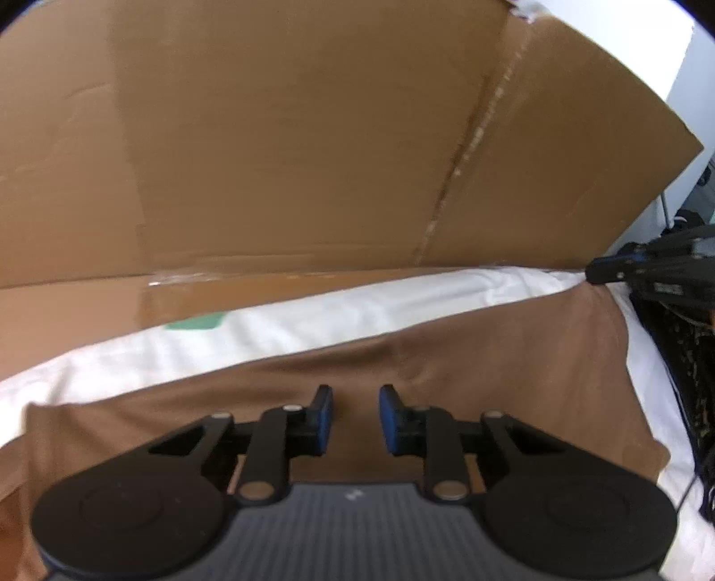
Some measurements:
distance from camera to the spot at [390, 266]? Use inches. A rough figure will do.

~10 inches.

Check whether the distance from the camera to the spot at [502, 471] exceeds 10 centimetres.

No.

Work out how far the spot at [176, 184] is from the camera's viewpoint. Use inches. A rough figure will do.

~6 inches.

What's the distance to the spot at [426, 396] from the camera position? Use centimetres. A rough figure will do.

~17 centimetres.

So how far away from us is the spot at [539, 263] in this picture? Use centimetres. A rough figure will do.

~28 centimetres.

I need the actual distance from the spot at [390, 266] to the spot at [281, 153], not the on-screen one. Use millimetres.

~118 millimetres.

